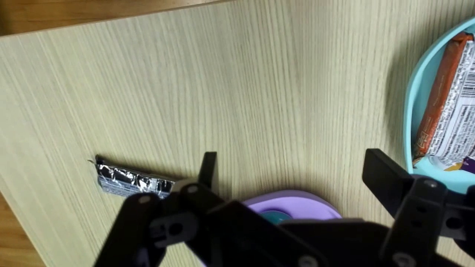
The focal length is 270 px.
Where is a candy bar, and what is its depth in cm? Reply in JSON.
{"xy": [130, 181], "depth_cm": 31.3}
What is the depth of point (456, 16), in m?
0.219
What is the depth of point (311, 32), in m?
0.238
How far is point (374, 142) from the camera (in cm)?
27.4
